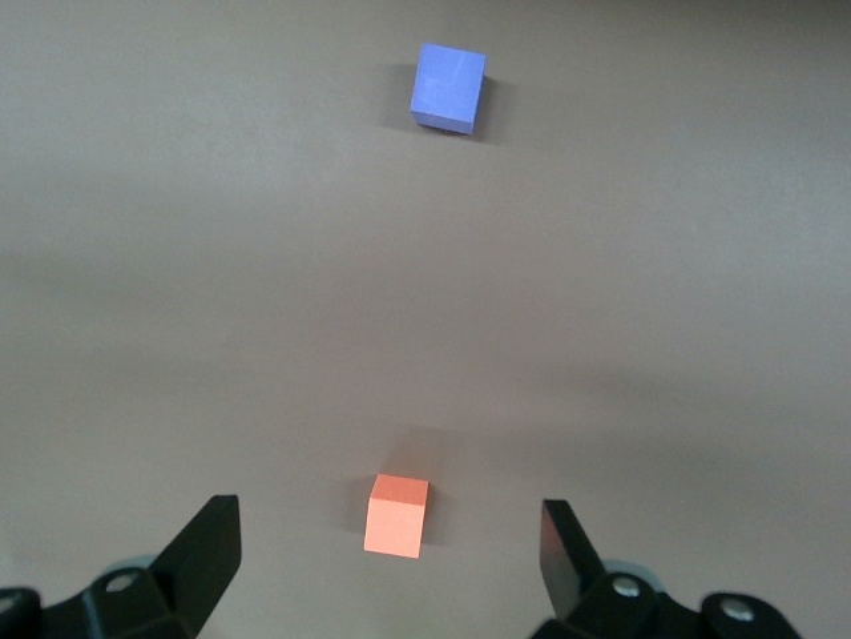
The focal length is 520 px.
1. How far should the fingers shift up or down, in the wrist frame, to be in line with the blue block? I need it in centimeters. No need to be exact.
25 cm up
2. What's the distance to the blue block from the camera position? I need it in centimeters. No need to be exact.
roughly 47 cm
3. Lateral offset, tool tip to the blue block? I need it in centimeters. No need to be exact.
3 cm right
